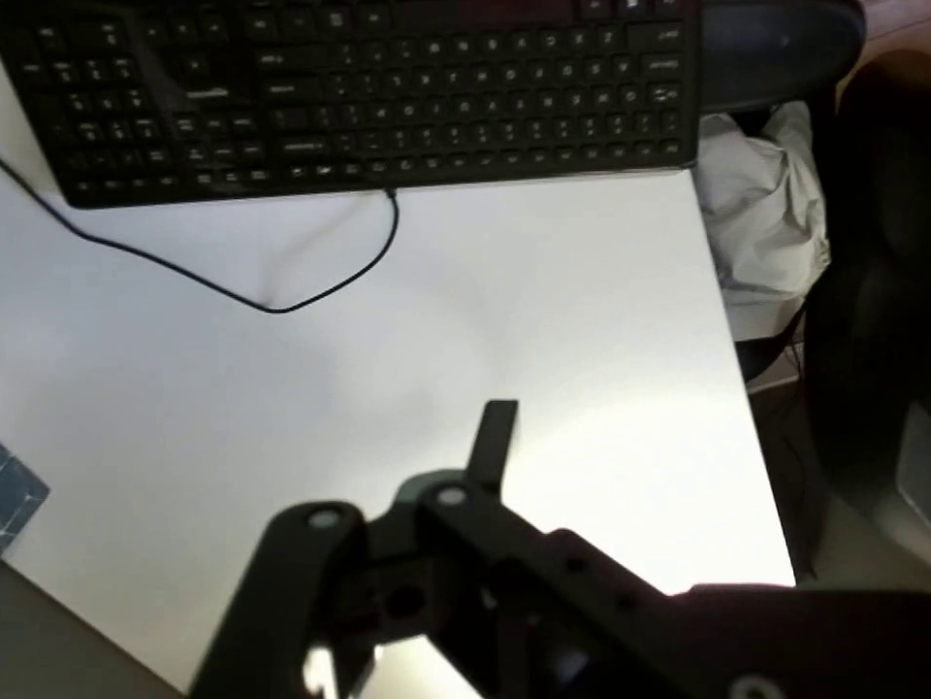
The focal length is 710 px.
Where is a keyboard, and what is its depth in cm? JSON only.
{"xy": [268, 98], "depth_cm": 47.3}
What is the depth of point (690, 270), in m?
0.591
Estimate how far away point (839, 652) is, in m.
0.085
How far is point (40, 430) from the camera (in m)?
0.654
